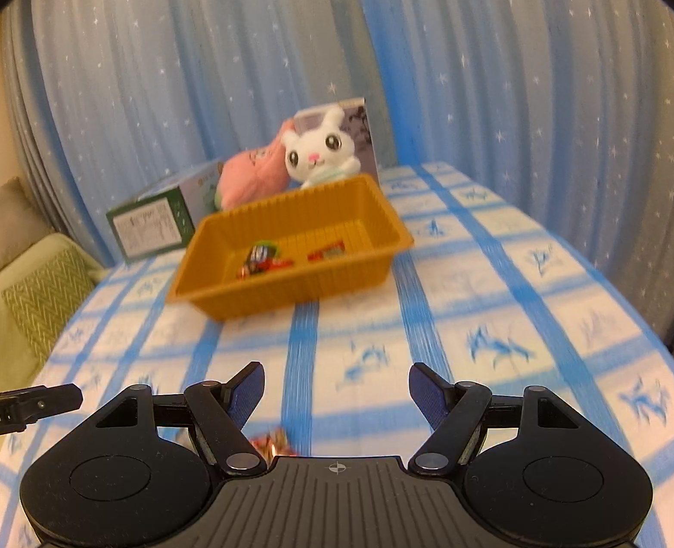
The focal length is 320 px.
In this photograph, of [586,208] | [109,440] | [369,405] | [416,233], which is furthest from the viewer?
[586,208]

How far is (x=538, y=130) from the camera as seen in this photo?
23.56 inches

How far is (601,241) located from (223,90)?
3.859ft

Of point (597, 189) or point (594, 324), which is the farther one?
point (597, 189)

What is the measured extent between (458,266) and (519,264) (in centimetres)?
7.7

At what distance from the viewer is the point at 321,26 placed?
22.41 inches

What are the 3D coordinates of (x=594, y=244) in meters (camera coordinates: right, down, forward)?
(0.783, -0.101, 0.750)

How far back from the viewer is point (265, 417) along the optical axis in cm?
24.6

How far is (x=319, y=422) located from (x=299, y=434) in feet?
0.062

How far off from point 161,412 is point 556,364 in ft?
0.915

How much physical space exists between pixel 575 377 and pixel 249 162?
0.634m

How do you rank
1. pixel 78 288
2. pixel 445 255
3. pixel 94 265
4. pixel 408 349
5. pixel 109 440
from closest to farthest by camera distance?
pixel 109 440 → pixel 408 349 → pixel 445 255 → pixel 78 288 → pixel 94 265

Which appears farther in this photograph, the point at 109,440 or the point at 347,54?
the point at 347,54

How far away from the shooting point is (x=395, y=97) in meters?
0.706

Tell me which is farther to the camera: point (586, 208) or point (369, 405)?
point (586, 208)

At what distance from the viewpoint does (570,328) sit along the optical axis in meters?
0.245

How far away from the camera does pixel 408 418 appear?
219mm

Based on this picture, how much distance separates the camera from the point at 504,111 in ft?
2.055

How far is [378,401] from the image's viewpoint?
24.0 cm

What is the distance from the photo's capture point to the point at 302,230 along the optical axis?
0.493 meters

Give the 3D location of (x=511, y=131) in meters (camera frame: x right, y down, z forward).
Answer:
(0.421, -0.352, 0.645)

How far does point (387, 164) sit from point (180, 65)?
2.225 ft

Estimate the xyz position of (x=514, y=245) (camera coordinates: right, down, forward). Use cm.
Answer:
(23.2, -3.9, 37.5)
